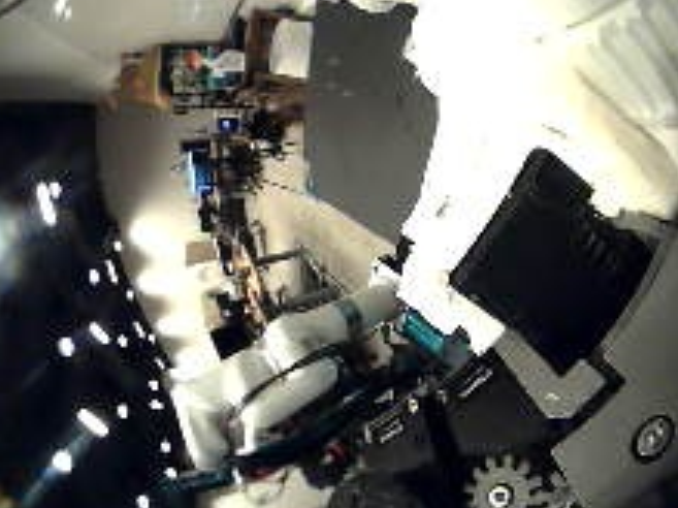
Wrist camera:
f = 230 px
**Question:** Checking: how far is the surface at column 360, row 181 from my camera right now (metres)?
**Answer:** 0.498 metres

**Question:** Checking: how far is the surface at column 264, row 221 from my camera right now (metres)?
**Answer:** 4.253 metres

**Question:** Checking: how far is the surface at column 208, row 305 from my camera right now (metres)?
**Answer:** 5.360 metres

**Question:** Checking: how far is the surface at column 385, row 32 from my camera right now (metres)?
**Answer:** 0.315 metres

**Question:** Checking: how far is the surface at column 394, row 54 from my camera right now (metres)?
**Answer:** 0.320 metres

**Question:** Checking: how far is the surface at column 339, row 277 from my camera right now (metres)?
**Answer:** 2.358 metres

